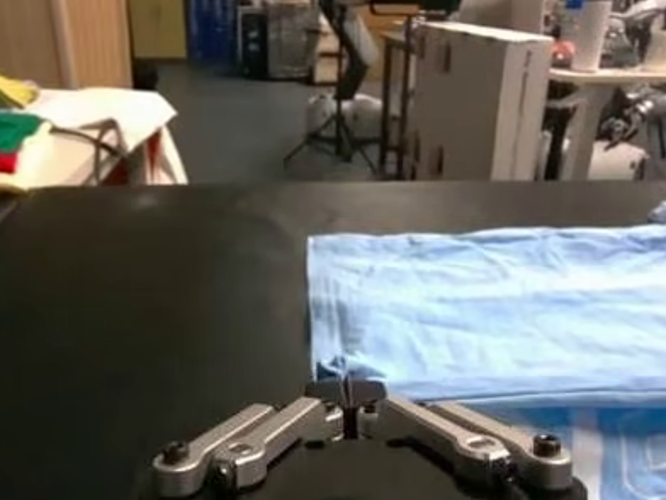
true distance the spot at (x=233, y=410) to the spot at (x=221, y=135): 381 cm
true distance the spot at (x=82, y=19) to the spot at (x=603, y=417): 216 cm
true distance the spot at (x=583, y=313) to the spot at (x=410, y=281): 11 cm
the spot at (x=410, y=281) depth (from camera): 40 cm
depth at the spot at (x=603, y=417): 27 cm
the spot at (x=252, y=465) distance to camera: 15 cm
